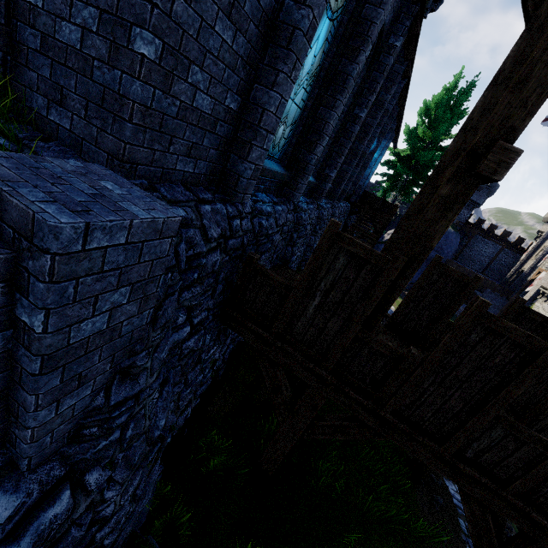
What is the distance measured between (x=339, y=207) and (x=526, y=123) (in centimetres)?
1153

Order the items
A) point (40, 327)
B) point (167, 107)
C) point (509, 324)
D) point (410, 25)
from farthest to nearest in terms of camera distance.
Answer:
point (410, 25)
point (509, 324)
point (167, 107)
point (40, 327)

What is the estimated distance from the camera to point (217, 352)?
5.54 metres

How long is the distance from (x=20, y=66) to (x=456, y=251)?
5152cm

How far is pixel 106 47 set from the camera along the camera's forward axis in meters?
2.50

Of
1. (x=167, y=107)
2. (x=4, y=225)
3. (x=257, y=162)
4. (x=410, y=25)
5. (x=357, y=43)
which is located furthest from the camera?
(x=410, y=25)

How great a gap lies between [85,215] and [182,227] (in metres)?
1.72

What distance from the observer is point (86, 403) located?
244 centimetres

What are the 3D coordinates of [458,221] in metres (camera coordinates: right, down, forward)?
(26.68, -7.62, 39.62)

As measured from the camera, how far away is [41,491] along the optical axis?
2283 mm

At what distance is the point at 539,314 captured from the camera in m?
5.91

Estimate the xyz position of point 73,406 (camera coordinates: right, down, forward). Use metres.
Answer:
(-1.67, 1.10, 2.28)

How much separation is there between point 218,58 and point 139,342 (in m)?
3.22

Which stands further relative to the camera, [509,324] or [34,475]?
[509,324]

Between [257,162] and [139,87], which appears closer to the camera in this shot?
[139,87]

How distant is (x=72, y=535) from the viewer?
2527 millimetres

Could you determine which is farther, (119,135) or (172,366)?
(172,366)

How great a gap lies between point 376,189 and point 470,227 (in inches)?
629

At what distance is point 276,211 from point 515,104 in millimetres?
4142

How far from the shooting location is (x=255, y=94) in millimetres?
3846

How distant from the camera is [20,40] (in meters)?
2.86

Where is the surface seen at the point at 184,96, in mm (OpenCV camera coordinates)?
(-974, -1934, 2982)

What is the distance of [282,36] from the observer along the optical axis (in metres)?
3.55
